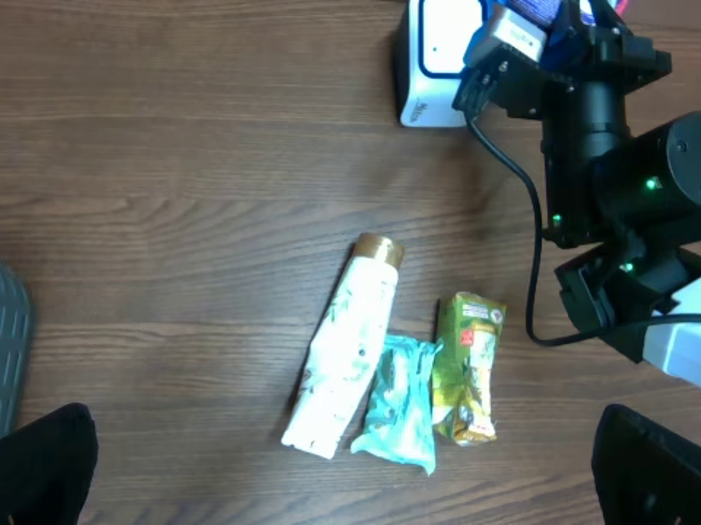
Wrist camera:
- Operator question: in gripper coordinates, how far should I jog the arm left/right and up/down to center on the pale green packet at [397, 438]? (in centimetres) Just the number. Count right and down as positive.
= [5.4, 25.6]
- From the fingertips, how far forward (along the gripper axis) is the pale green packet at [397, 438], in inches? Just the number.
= 9.5
